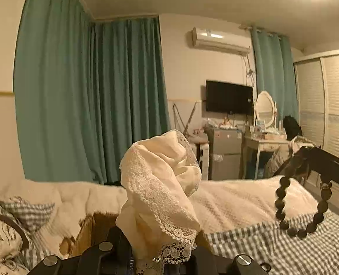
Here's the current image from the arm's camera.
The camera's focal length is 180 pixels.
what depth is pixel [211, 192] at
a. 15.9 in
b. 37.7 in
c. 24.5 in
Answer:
c
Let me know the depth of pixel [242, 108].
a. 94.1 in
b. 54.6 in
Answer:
a
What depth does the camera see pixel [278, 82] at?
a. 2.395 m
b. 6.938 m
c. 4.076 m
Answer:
a
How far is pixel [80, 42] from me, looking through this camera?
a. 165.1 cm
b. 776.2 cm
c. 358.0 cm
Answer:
a
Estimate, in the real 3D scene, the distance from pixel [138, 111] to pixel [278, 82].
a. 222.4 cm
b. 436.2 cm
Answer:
a
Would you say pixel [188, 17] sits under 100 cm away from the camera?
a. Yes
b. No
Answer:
b
